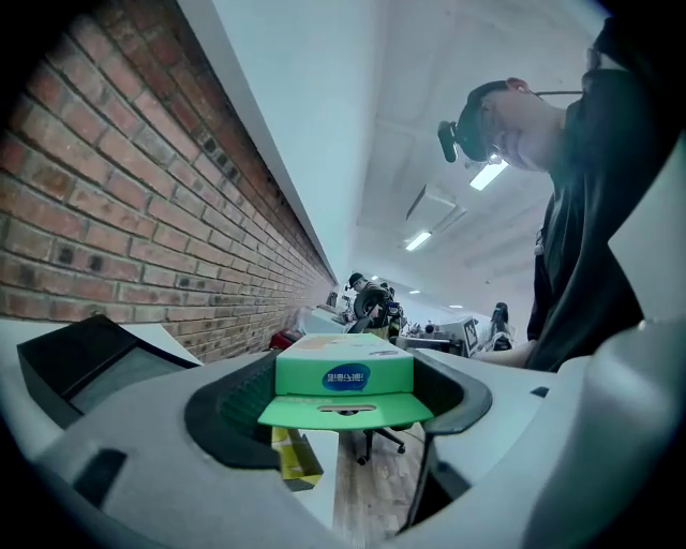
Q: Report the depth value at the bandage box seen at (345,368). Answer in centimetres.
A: Roughly 9.0 centimetres from the viewpoint.
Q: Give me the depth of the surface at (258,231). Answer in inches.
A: Approximately 29.7 inches.
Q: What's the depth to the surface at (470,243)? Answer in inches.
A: 134.5 inches from the camera.
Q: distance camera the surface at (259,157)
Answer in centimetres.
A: 54.9 centimetres, roughly.
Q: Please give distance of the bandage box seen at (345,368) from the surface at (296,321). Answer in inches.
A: Looks like 76.2 inches.
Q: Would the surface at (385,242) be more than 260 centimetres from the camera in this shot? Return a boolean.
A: True
